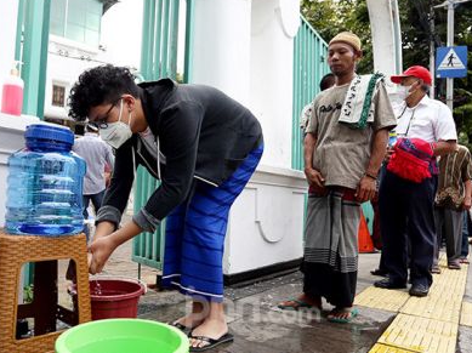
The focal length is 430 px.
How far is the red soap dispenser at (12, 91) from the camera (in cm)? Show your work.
Endpoints: (15, 61), (11, 115)
True size ≈ 26.4 cm
Size in the image = √((15 − 11)² + (115 − 61)²) = 54 px
Distance from the camera = focal length × true size / size in the image = 430 × 26.4 / 54 = 210.2 cm
